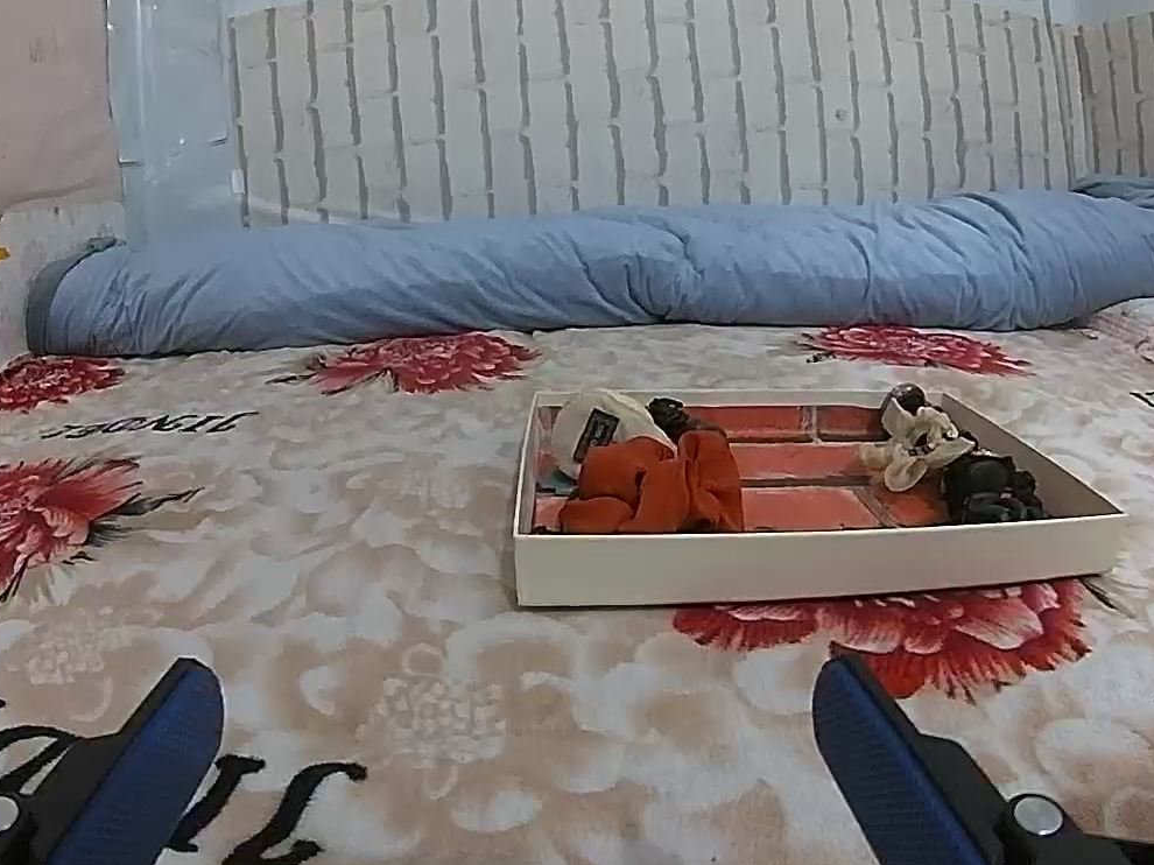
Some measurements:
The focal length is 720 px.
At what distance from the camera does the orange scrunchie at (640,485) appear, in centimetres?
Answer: Maybe 33.1 cm.
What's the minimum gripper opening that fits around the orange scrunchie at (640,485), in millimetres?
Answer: About 83 mm.
